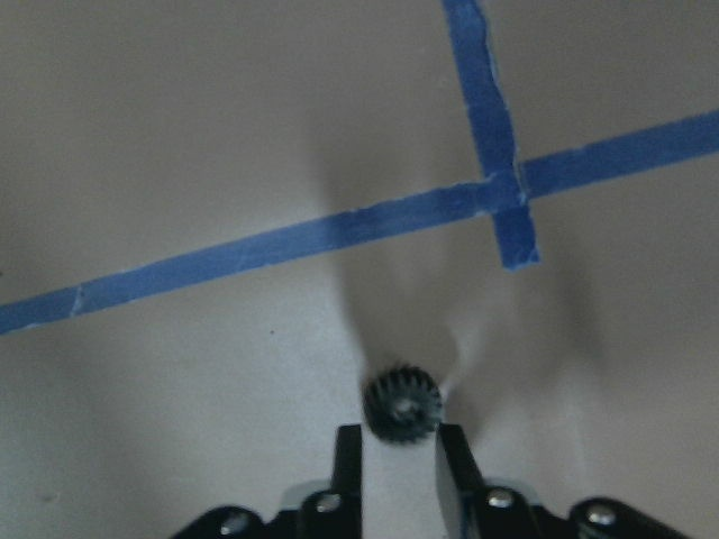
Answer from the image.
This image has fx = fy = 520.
Question: Which is at a greater distance from the camera, pixel (384, 490) or pixel (627, 116)?
Answer: Pixel (384, 490).

Question: Which is at a greater distance from the camera, the small black bearing gear at (401, 407) or pixel (182, 431)?
Answer: Pixel (182, 431).

Question: What depth would a depth sensor at the camera report for pixel (429, 313)?
Answer: 0.150 m.

Question: Looking at this photo, what's the depth of pixel (217, 290)?
Answer: 0.160 m.

Question: What's the depth of pixel (245, 108) in this frame?
Answer: 0.141 m.

Question: The small black bearing gear at (401, 407) is how far from pixel (429, 313)?
Answer: 0.029 m.

Question: How far away from the viewer does pixel (46, 186) sit?
Answer: 0.160 m.

